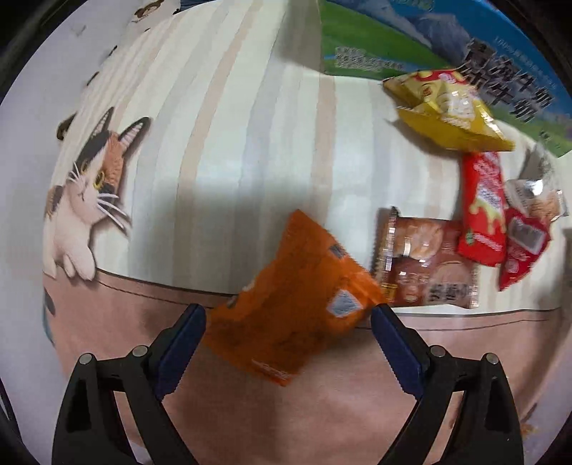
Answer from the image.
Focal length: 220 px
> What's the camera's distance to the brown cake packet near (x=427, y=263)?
102 millimetres
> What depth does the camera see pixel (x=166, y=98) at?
126 millimetres
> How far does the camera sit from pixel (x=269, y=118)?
118 millimetres
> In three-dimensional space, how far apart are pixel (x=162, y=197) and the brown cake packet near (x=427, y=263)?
167 millimetres
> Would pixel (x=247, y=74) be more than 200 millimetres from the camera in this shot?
no
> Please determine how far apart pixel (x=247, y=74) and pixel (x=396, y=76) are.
107 millimetres
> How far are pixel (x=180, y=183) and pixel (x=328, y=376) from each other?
153 millimetres
